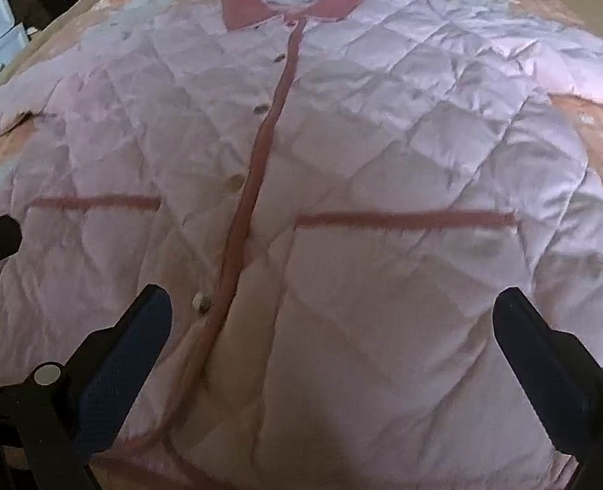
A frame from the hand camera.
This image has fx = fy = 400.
The offset in depth of the surface at x=602, y=358 relative to the surface at x=512, y=333 is 2.8 inches.
Along the camera's viewing axis, the coat at x=369, y=156 is 10.9 inches out.
The scene depth at the surface at x=118, y=204 is 10.8 inches.
For the surface at x=482, y=215 versus the surface at x=591, y=309, the deeper object is the surface at x=482, y=215.
Between the surface at x=496, y=54 and the surface at x=420, y=408, the one that comes first in depth is the surface at x=420, y=408.
The surface at x=482, y=215 and the coat at x=369, y=156 sit about 3.6 inches from each other.
The distance from the surface at x=496, y=54 to the surface at x=118, y=204 is 14.3 inches.
The surface at x=602, y=358 and the surface at x=512, y=333 are 5.2 inches apart.
